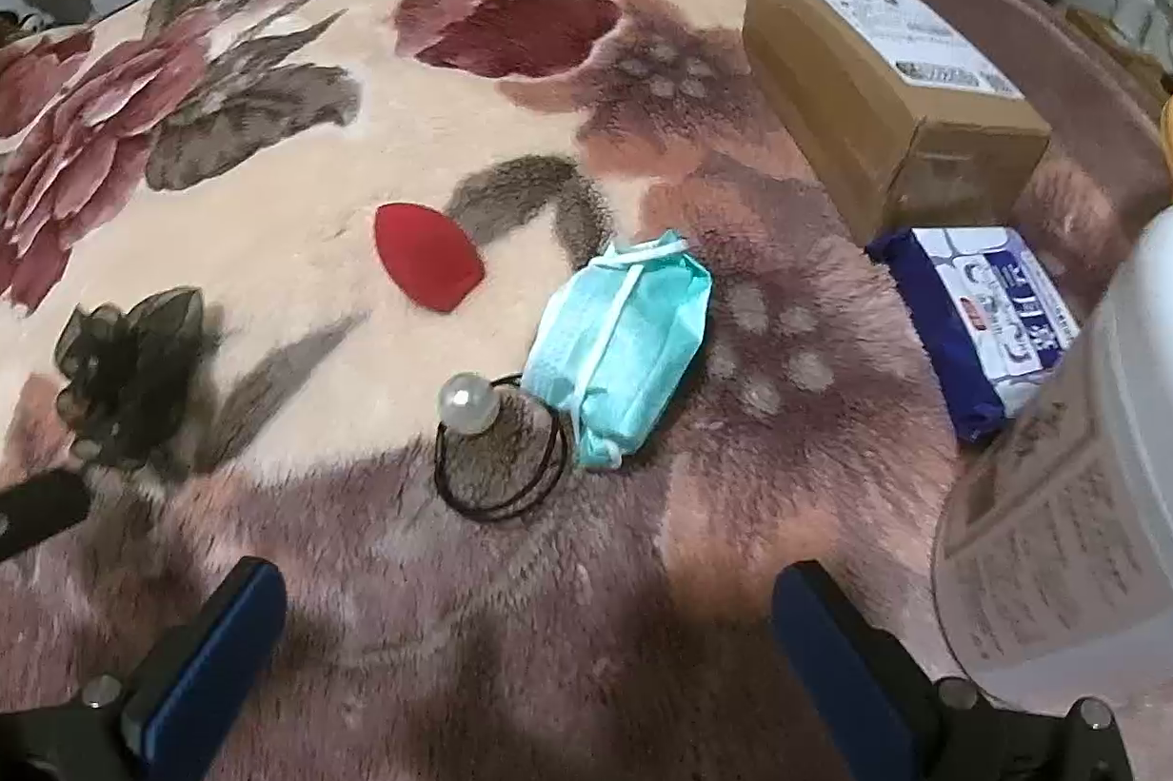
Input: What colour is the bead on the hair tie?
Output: Pearly white
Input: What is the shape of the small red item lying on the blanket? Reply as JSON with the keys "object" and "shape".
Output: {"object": "small red item", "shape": "teardrop-like, with a flat cut end"}
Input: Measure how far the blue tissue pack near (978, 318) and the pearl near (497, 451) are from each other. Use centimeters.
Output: 19.7
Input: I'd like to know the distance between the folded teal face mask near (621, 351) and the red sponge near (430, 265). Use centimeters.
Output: 11.3
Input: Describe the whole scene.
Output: Several small household items are spread out on a fluffy, flower-patterned blanket, including a folded face mask, a hair tie and a small flat-ended item. A cardboard box, a plastic-wrapped packet and a labelled container sit along the right side. The two jaws of a gripper reach in from the bottom of the view.
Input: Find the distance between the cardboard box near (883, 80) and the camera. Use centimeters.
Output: 17.0
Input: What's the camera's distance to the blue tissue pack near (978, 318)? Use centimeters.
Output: 17.3
